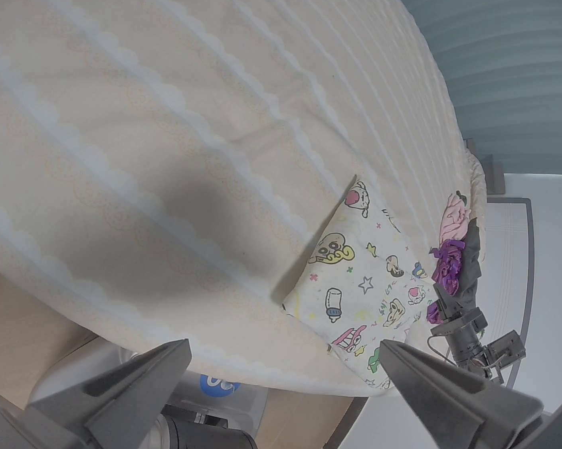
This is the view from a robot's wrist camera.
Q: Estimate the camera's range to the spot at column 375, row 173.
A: It's 12.3 in away.
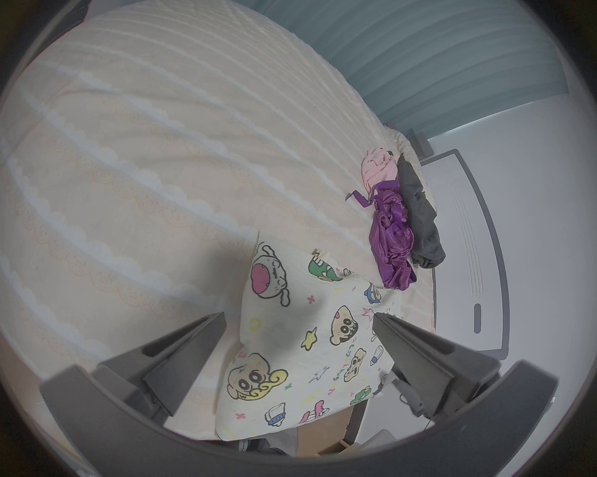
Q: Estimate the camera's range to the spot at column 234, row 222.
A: It's 6.3 in away.
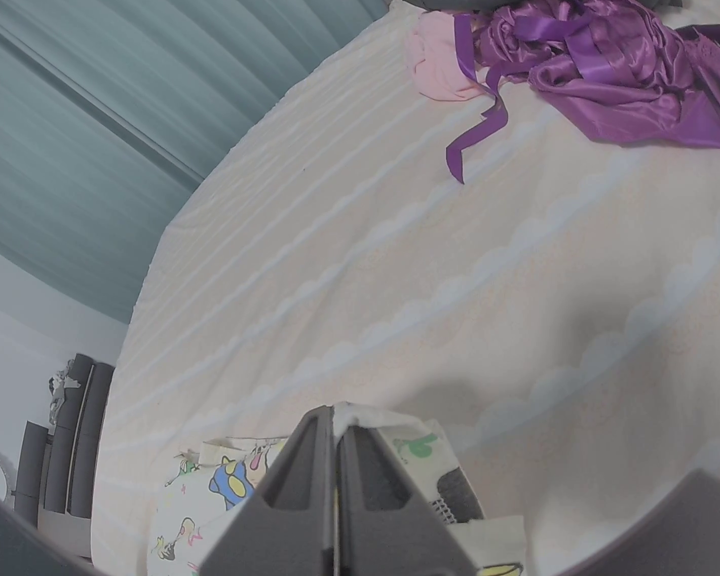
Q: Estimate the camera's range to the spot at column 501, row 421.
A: It's 4.5 in away.
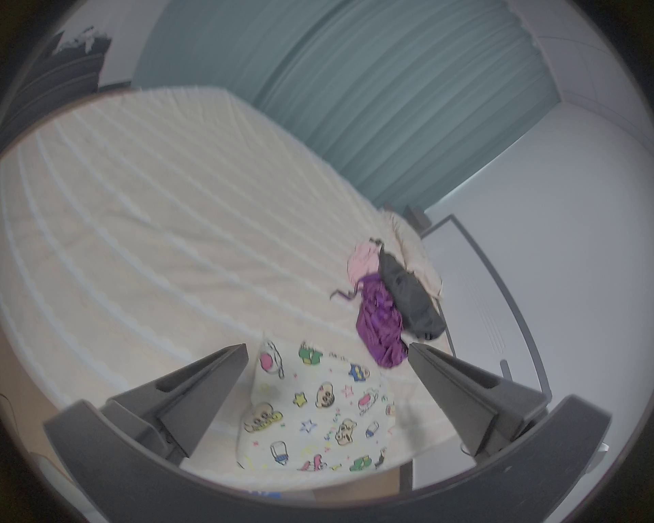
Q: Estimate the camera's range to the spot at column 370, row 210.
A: It's 45.6 in away.
